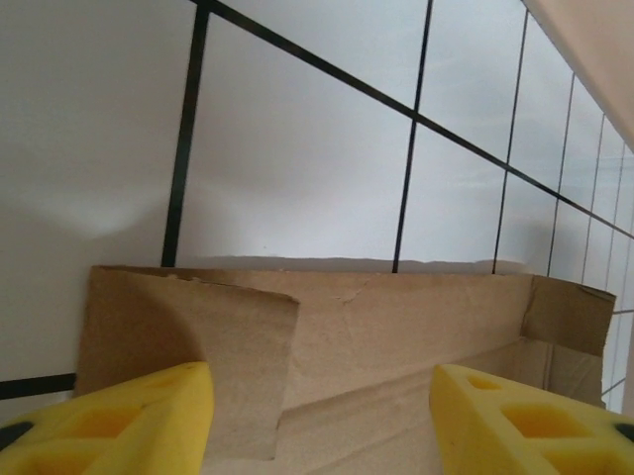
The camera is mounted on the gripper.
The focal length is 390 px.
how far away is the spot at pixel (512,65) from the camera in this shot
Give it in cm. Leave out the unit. 23.2
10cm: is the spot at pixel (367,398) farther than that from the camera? Yes.
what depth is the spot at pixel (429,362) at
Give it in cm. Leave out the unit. 19.5
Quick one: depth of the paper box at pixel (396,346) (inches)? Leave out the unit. 6.9
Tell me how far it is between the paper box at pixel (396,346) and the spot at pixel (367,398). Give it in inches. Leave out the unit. 1.0
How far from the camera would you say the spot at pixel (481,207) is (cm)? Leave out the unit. 22.1
